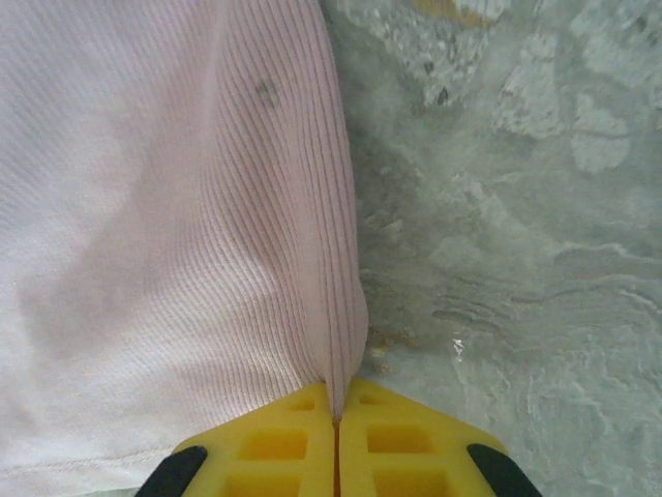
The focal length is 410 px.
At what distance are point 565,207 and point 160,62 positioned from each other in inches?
3.92

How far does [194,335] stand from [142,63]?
0.231 feet

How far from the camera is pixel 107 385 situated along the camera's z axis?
0.411 feet

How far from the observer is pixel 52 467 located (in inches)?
5.72

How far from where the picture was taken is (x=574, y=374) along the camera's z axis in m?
0.103

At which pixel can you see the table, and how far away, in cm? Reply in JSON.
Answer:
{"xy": [517, 228], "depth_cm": 9.3}

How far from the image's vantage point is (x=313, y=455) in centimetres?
6.2

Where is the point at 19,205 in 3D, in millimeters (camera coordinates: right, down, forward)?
(-86, -12, 110)

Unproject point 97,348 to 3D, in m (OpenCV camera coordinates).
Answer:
(-0.072, 0.030, 0.122)

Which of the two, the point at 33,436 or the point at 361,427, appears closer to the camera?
the point at 361,427

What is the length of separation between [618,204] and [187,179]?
0.101 meters

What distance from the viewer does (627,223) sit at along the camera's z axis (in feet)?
0.295

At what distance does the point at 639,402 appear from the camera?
104 mm

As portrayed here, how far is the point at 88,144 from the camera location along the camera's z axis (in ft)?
0.339

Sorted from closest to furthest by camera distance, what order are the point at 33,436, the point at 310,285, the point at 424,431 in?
the point at 424,431, the point at 310,285, the point at 33,436

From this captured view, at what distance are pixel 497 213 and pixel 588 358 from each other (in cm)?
4.6

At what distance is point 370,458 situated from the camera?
6.0 centimetres

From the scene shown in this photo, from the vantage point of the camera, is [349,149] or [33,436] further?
[33,436]
